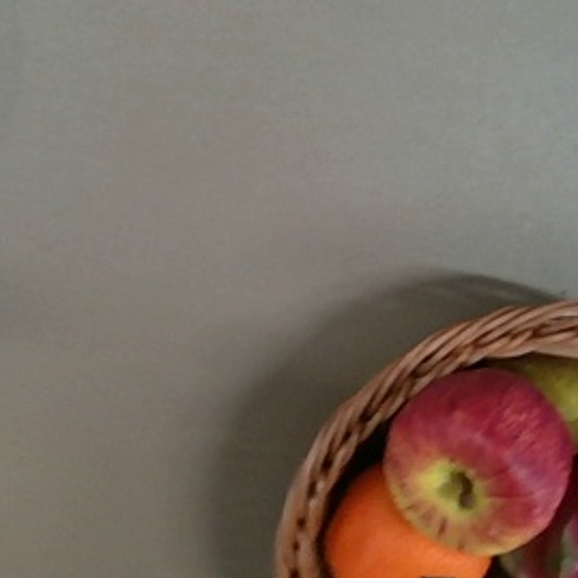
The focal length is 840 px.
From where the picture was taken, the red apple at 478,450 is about 12.3 inches away.
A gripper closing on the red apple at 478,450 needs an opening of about 2.7 inches.
